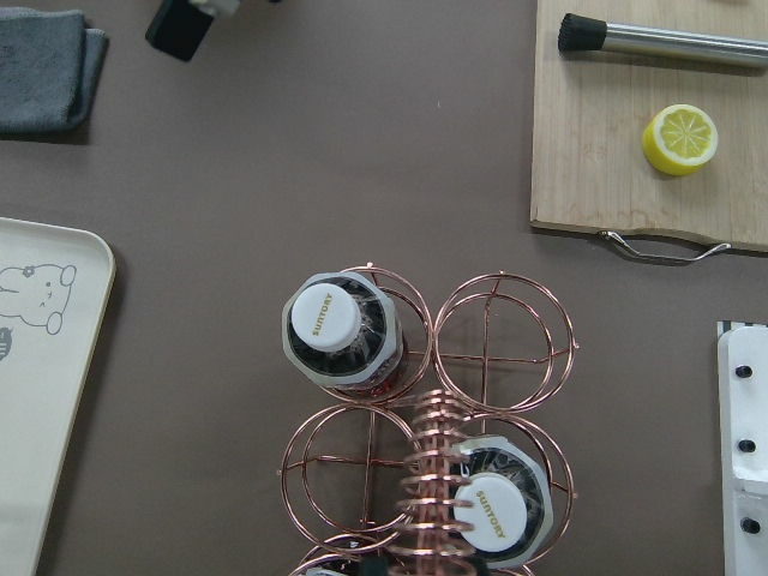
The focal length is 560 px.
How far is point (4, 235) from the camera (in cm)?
47.3
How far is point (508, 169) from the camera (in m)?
0.510
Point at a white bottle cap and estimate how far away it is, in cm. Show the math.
Location: (324, 312)
Edge pixels: (301, 293), (351, 342)
Apparent size = sqrt((351 - 301)^2 + (342 - 293)^2) = 70 px
Physical size: about 3.3 cm
Distance = focal length * physical size / apparent size = 560 * 3.3 / 70 = 26.4 cm
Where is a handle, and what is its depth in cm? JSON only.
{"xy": [606, 234], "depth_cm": 49.0}
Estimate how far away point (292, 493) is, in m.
0.439
